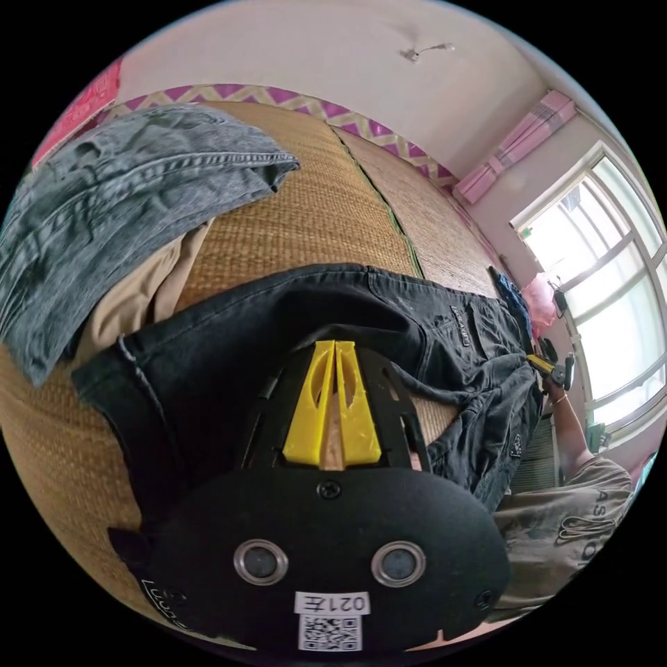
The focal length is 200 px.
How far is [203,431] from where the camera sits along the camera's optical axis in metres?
0.15

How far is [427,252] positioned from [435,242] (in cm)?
16.9

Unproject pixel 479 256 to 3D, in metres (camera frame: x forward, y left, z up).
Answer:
(1.037, -0.948, 0.551)

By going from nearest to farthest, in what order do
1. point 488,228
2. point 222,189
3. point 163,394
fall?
point 163,394, point 222,189, point 488,228

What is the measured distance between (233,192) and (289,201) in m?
0.16

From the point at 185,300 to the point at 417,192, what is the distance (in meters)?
1.40

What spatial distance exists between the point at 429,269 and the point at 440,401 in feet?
1.25

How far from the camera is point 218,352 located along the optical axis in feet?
0.60

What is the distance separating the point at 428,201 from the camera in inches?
40.38

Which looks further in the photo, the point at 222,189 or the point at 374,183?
the point at 374,183

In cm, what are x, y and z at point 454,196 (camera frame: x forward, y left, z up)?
(204.9, -168.2, 204.1)

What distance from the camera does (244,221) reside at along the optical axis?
287 mm

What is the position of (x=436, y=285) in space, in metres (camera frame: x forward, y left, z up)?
(0.447, -0.251, 0.136)

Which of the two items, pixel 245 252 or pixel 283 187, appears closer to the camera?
pixel 245 252

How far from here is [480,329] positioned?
50.1 centimetres

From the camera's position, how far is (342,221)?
1.331 feet

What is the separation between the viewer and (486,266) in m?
1.03

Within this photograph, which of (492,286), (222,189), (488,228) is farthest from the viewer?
(488,228)

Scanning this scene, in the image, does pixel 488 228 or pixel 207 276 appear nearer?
pixel 207 276

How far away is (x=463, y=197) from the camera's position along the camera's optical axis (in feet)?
6.48

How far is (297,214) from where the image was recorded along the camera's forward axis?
351 millimetres

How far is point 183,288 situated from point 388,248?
0.43 metres

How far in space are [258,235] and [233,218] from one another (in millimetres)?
66
